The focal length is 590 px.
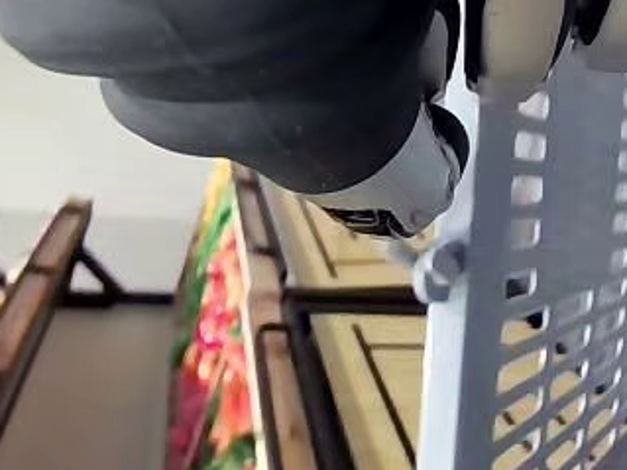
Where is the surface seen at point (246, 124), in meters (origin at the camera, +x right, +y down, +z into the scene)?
(-0.008, -0.014, 0.074)

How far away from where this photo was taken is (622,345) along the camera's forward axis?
0.793ft

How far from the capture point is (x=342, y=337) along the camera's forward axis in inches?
41.83

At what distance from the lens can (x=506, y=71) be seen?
10.0 cm

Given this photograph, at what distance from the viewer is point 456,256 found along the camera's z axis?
0.512 feet

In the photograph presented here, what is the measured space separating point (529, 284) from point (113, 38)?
0.512ft

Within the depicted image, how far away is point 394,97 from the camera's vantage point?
76 millimetres

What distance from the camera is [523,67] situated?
9.8 centimetres

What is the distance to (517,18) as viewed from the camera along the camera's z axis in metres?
0.088

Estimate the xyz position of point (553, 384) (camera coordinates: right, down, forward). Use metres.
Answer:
(0.086, 0.054, 0.211)

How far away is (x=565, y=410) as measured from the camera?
0.217 metres

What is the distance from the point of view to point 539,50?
0.094 meters

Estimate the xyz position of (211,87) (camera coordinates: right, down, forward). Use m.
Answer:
(-0.011, -0.017, 0.067)
